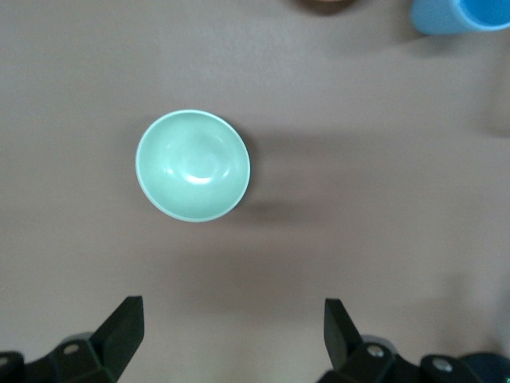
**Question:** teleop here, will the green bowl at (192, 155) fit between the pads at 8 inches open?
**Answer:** Yes

